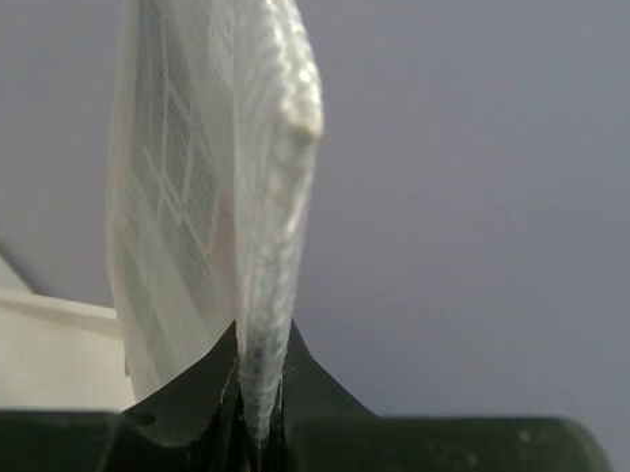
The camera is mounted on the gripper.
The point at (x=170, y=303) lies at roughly 220 mm from the camera.
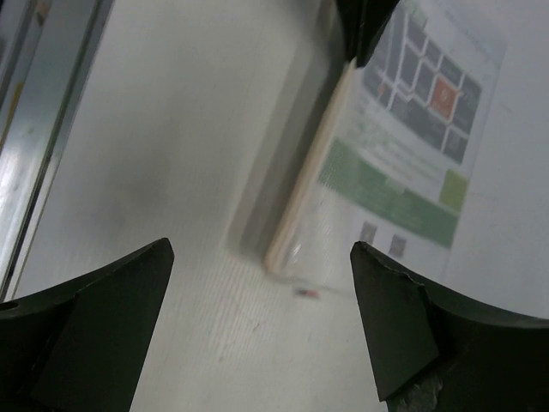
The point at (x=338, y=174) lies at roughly 282 mm from the camera.
